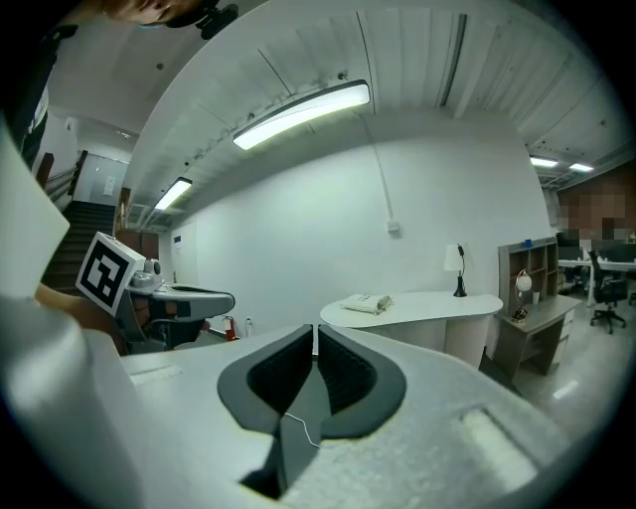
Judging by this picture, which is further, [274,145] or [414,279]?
[274,145]

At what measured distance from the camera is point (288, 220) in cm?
156.1

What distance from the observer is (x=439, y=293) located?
0.930 metres

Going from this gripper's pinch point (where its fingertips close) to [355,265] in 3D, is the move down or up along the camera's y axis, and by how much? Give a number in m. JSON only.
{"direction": "down", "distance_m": 0.068}

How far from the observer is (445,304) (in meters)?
0.725

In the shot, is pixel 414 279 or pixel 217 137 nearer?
pixel 414 279

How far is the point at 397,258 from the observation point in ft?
3.876

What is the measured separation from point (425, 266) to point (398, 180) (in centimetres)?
78.8

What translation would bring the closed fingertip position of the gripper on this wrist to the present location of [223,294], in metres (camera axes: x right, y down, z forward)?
(-0.114, 0.002, 0.065)

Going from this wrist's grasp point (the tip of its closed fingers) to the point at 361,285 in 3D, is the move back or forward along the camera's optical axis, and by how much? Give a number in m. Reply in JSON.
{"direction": "forward", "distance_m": 1.181}

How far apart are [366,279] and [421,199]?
85.9cm

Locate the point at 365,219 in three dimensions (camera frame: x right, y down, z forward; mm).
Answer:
(429, -296, 1281)

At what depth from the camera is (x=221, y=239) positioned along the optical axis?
1.982 m

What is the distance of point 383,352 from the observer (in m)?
0.066

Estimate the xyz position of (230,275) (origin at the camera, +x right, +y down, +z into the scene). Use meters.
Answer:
(-1.204, 0.326, 1.895)

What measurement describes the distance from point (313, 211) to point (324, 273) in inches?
24.64

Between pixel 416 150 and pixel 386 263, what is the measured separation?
1112 millimetres

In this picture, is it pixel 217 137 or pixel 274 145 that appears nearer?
pixel 217 137

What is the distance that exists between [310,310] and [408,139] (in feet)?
6.434

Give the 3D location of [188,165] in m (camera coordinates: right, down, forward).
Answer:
(-1.841, -1.244, 1.569)

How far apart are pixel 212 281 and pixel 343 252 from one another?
2073 mm

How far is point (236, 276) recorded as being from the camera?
1.848 metres

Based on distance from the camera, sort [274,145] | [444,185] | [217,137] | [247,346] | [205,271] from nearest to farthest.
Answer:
[247,346] → [444,185] → [217,137] → [274,145] → [205,271]

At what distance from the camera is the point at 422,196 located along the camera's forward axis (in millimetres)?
1091

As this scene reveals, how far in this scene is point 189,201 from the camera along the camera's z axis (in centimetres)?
245.7

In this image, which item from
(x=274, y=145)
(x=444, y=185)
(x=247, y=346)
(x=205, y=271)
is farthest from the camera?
(x=205, y=271)

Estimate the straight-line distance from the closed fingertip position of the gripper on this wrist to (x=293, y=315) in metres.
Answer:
1.571
